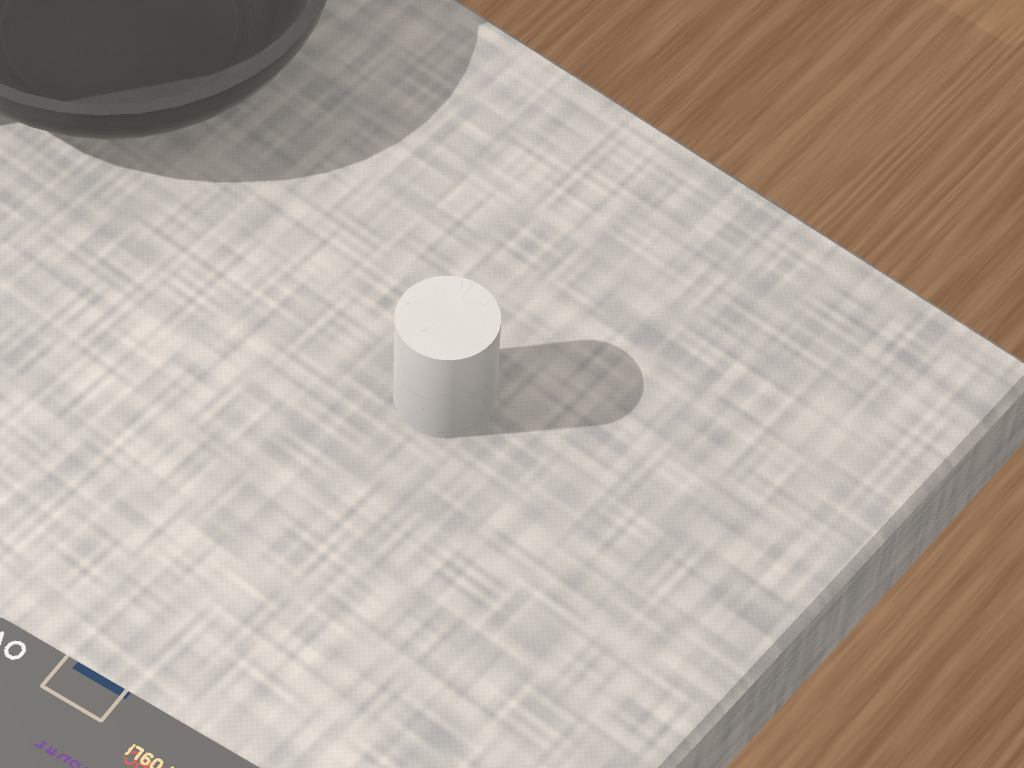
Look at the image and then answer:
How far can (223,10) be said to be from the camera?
0.757 meters

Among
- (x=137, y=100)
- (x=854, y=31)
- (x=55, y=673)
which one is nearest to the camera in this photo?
(x=55, y=673)

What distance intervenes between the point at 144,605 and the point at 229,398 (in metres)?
0.053

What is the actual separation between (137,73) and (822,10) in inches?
49.44

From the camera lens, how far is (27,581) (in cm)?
66.9

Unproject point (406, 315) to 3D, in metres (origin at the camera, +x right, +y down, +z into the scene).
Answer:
(-0.021, -0.014, 0.679)

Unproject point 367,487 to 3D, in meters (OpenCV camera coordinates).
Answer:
(-0.029, 0.021, 0.686)

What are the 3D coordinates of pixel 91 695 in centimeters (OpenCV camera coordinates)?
(-8.1, 6.0, 65.3)

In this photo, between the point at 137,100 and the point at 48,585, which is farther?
the point at 137,100

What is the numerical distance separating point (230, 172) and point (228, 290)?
3.3 centimetres

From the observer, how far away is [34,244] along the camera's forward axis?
0.720 m

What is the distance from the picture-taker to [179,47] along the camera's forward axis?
0.750 m

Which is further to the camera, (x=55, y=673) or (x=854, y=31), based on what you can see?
(x=854, y=31)

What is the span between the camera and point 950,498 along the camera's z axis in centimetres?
70.9

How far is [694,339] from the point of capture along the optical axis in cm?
71.2

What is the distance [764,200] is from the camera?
735 millimetres

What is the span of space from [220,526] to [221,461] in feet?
0.052

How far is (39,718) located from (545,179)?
0.170 m

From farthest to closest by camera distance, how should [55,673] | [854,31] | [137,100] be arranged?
[854,31]
[137,100]
[55,673]

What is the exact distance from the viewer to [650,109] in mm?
1913

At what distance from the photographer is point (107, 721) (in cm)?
65.0

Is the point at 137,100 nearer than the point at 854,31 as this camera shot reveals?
Yes

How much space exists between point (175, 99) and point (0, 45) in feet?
0.197
